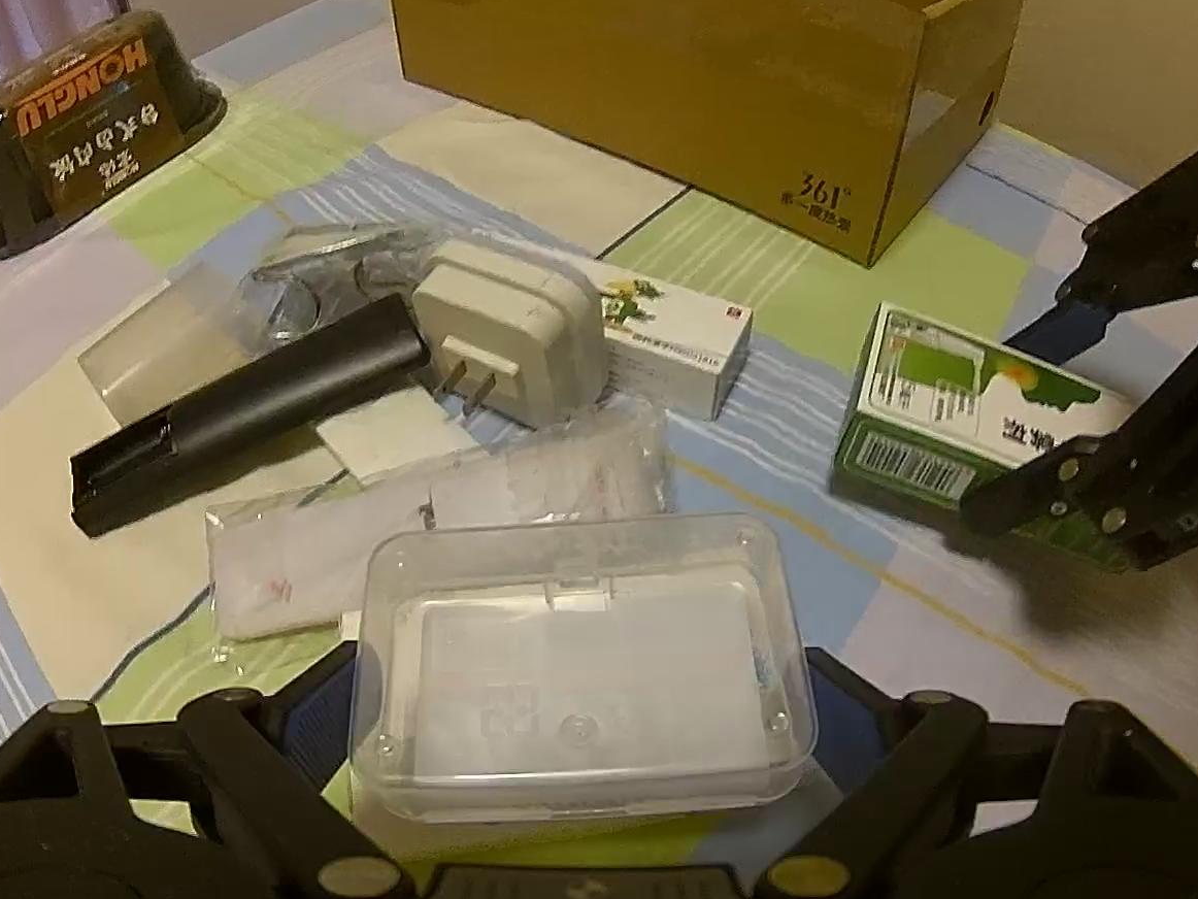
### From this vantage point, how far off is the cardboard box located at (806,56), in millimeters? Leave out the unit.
275

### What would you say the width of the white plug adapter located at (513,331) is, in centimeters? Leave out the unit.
6.6

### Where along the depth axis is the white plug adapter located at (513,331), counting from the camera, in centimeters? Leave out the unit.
23.2

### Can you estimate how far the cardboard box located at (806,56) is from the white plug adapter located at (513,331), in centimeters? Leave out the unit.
17.7

